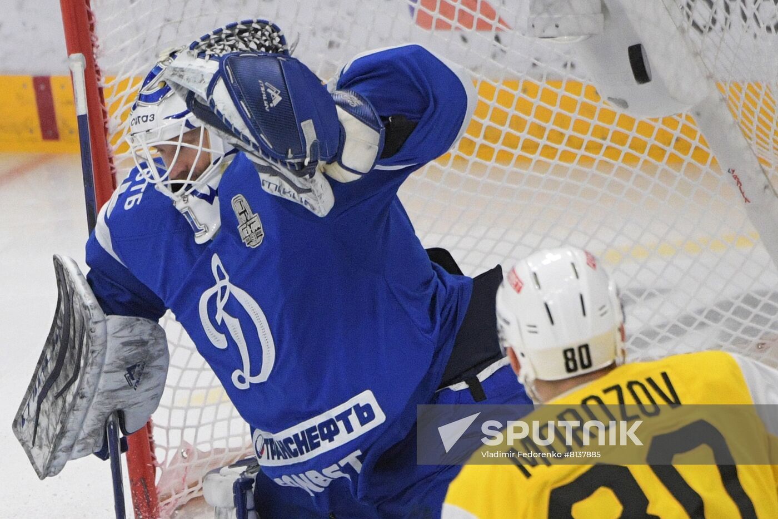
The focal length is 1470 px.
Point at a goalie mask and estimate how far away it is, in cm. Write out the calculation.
Location: (178, 153)
Opposite edges: (145, 78), (214, 233)
Size in the image = √((214 - 145)² + (233 - 78)²) = 170 px
Physical size ≈ 34.0 cm
Depth = focal length · physical size / size in the image = 1470 · 34.0 / 170 = 294.0 cm
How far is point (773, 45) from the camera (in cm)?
382.6
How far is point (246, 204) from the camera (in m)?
2.955
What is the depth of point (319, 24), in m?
4.148
